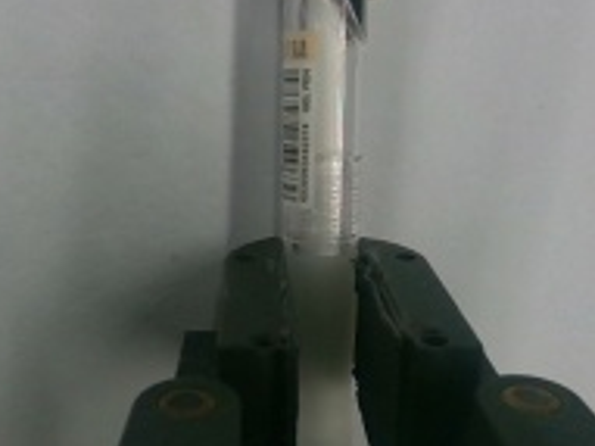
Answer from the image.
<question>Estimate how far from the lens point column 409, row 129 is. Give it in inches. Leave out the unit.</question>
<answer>4.8</answer>
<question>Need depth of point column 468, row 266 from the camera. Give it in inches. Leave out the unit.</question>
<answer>5.4</answer>
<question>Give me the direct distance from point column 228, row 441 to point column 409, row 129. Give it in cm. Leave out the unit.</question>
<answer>7.6</answer>
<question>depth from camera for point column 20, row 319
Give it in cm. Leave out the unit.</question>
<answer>10.3</answer>
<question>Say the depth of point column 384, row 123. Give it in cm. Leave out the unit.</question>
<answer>12.1</answer>
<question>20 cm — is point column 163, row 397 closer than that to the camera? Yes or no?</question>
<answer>Yes.</answer>
